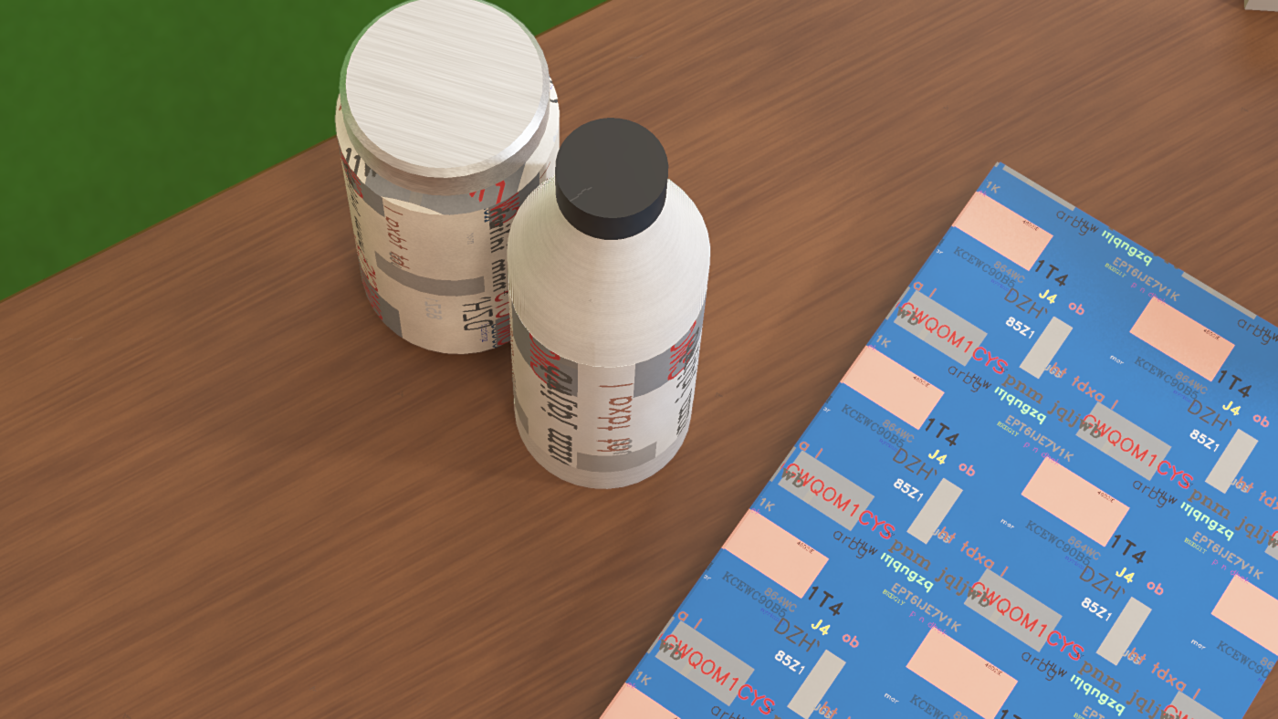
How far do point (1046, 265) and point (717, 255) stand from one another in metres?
0.11

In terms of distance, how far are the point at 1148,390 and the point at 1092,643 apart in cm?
8.7

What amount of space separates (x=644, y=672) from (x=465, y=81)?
0.606 feet

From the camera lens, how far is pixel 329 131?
1527 millimetres

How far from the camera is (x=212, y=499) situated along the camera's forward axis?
2.594 feet

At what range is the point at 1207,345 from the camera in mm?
796

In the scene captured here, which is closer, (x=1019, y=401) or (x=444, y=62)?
(x=444, y=62)

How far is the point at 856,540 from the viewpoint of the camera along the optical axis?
766 mm

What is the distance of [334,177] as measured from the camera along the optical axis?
0.84 m

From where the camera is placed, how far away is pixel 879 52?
864 mm

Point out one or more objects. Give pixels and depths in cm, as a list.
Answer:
- bottle [606,308]: 68.3 cm

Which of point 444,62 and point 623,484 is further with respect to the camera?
point 623,484

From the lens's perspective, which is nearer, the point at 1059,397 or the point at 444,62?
the point at 444,62

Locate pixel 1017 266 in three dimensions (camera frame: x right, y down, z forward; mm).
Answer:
(123, -30, 805)

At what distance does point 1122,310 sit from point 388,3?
0.73 meters

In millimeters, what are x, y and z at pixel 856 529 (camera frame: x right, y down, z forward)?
(67, 53, 768)

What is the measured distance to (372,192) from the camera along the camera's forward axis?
0.72m

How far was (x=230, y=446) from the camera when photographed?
2.619 ft
